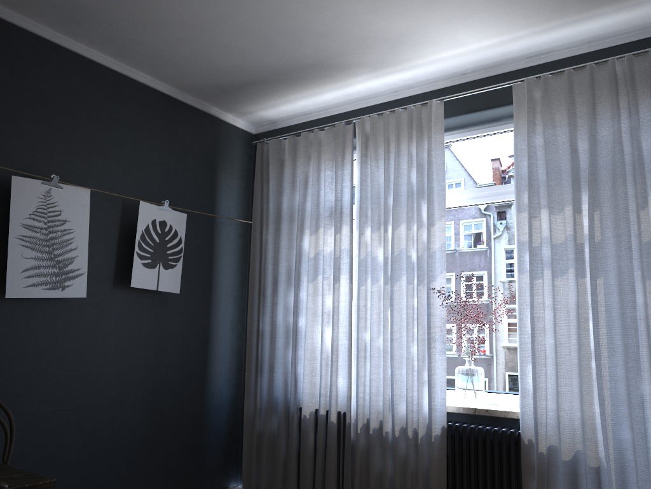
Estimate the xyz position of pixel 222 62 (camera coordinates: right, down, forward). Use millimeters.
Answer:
(-672, -1252, 3691)

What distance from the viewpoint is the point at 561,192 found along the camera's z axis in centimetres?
314

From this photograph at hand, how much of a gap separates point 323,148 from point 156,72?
128 cm

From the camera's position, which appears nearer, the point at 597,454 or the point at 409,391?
the point at 597,454

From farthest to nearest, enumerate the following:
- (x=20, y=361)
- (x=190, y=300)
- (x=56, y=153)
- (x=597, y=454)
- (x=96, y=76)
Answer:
(x=190, y=300), (x=96, y=76), (x=56, y=153), (x=20, y=361), (x=597, y=454)

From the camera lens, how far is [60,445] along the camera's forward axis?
3260 mm

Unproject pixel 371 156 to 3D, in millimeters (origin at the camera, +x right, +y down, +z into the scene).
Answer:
(316, -661, 3863)

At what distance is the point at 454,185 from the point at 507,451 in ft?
5.81

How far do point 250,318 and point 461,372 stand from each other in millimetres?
1664

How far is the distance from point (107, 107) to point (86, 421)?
198 centimetres

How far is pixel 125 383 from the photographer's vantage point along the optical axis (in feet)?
11.9

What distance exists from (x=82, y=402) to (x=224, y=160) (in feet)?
6.89

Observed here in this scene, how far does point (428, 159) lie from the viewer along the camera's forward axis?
3616 mm

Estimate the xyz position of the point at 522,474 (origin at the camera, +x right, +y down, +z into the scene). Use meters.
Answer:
(1.08, 1.21, 3.09)

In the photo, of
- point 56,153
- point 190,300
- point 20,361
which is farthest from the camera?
point 190,300

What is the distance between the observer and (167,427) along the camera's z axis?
12.8ft

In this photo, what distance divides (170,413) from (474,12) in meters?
3.19

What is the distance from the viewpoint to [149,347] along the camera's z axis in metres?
3.81

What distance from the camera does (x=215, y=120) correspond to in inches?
176

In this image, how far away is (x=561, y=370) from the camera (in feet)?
9.83

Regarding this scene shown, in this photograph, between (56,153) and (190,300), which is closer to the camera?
(56,153)

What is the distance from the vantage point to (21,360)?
3.11 metres

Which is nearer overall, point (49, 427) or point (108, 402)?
point (49, 427)
